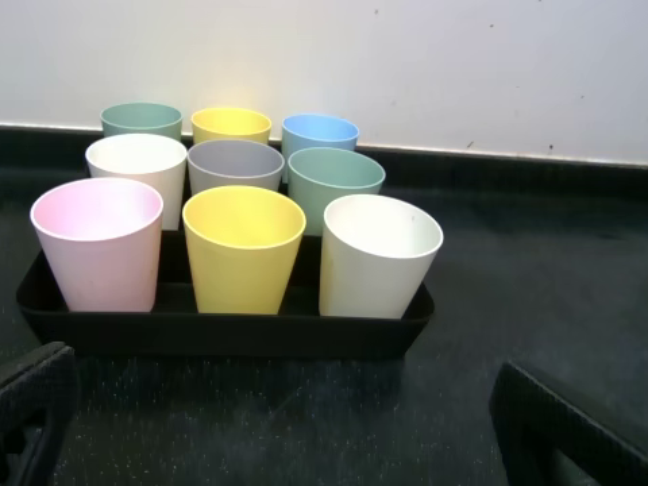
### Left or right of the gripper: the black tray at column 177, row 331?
I'm going with left.

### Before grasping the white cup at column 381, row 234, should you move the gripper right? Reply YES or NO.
YES

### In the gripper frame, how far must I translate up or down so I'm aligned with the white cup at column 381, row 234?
It's 5.7 centimetres down in the gripper's frame.

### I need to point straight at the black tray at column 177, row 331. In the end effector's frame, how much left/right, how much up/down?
It's 6.1 centimetres left and 9.2 centimetres down.

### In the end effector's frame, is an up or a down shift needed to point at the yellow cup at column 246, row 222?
Go down.

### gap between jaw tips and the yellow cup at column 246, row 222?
Roughly 21.0 centimetres.

